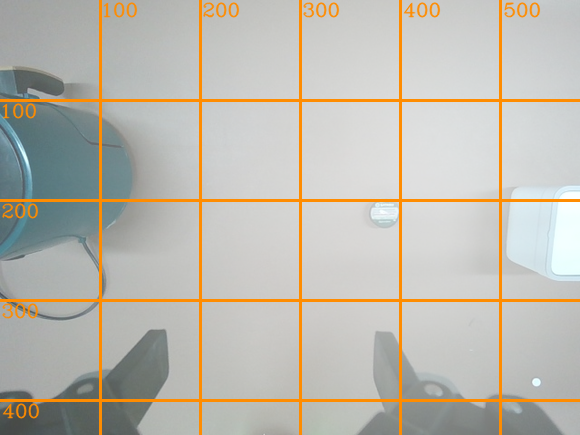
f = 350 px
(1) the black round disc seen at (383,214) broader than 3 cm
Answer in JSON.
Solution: {"result": true}
